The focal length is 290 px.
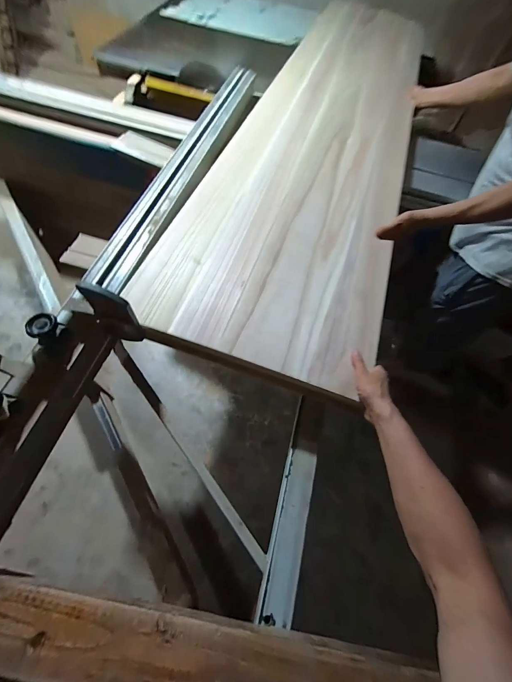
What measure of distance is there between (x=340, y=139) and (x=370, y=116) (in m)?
0.25

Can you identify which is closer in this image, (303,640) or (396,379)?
(303,640)

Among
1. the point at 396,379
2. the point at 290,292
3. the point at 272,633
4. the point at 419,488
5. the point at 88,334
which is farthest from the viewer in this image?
the point at 396,379

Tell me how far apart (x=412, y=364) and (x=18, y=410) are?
154.6cm

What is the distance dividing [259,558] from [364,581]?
3.053 feet

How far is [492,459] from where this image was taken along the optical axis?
67.20 inches

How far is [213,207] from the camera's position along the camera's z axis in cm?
79.1

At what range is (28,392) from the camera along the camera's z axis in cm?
49.6

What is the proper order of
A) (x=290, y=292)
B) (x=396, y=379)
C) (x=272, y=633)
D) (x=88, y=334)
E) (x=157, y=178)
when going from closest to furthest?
(x=272, y=633)
(x=88, y=334)
(x=290, y=292)
(x=157, y=178)
(x=396, y=379)

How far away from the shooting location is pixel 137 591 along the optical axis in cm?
113.2

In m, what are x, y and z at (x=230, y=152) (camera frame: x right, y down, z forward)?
(-0.083, -0.610, 0.933)

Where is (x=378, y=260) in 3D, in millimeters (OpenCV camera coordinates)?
(314, -207, 749)

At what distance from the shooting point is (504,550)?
1570mm

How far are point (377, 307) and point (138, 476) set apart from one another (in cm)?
100.1

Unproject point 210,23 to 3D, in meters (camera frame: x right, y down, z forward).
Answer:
(-0.262, -1.837, 1.664)

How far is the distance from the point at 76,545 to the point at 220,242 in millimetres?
1401

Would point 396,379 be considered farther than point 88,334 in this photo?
Yes

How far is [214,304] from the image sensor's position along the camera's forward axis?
64.1 cm

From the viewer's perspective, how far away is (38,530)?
3.995 feet

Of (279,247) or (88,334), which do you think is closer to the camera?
(88,334)

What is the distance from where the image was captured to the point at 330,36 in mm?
1423

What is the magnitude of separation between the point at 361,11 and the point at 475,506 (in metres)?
2.85

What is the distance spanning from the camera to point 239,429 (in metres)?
1.48
